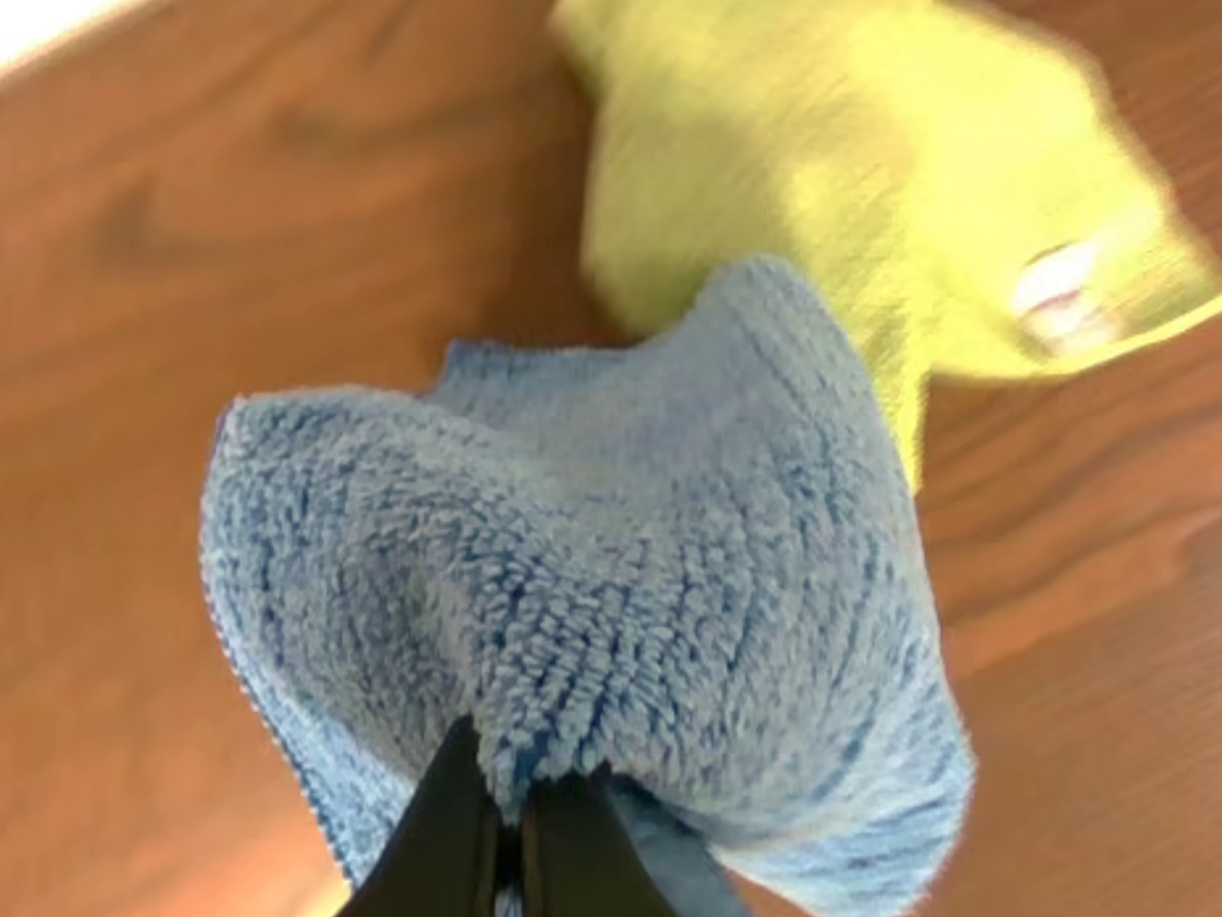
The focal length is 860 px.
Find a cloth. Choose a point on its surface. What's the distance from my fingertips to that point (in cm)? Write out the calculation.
Where the fingertips would meet: pixel (501, 779), depth ≈ 9.5 cm
Cloth: pixel (865, 135), depth ≈ 27.1 cm
Forward = object depth − fingertip depth = 27.1 − 9.5 = 17.6 cm
Right of the fingertips ≈ 11.6 cm
Down from the fingertips ≈ -14.0 cm
Distance = √(forward² + right² + down²) = √(17.6² + 11.6² + (-14.0)²) = 25.3 cm
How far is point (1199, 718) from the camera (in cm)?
27.9
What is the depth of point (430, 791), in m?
0.074
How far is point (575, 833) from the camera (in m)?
0.066
